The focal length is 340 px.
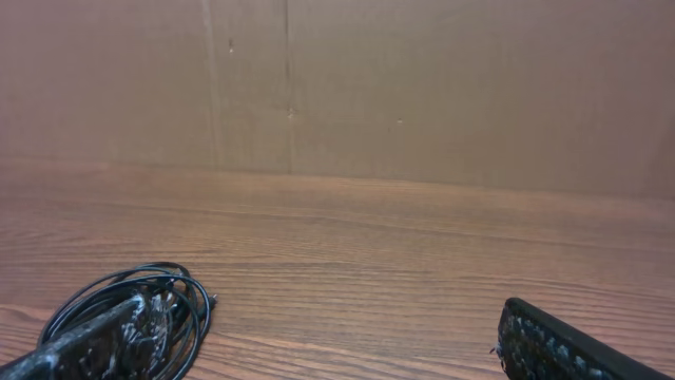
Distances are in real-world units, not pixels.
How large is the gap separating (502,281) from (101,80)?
0.744m

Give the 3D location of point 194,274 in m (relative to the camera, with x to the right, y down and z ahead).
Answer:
(-0.160, 0.099, 0.389)

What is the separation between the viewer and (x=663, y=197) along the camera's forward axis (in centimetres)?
57.5

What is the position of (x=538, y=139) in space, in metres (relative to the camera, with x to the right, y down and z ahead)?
(0.341, -0.081, 0.568)

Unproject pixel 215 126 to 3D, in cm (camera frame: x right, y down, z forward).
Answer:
(-22.3, -11.7, 64.2)

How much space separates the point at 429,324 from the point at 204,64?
0.545 m

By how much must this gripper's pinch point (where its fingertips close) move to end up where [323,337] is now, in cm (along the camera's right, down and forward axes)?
(-1.0, 10.1, 21.8)

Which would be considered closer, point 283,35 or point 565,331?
point 565,331

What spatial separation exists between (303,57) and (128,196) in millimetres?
372

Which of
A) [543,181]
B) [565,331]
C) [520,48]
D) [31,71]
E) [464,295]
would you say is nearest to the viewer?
[565,331]

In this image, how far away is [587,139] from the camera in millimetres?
556

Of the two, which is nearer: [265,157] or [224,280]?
[224,280]

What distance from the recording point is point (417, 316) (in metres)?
0.336

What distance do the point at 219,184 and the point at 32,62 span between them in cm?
43.7

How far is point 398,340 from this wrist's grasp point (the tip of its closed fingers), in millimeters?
245

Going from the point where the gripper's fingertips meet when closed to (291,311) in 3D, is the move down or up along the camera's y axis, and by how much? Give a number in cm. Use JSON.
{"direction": "down", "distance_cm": 8.8}

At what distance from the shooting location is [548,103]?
543 millimetres

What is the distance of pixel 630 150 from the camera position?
0.553 metres

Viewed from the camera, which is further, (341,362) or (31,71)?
(31,71)

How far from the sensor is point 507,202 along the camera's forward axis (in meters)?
0.555

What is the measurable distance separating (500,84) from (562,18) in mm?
118

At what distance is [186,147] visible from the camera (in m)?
0.670

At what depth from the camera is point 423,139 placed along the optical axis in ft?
1.956

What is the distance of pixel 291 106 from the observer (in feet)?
1.987

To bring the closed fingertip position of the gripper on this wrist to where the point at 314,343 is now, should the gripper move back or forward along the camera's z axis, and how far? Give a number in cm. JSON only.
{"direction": "forward", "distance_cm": 21.2}

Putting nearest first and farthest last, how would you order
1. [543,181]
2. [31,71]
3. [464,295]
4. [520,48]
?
[464,295], [520,48], [543,181], [31,71]

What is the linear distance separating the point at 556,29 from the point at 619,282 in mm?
361
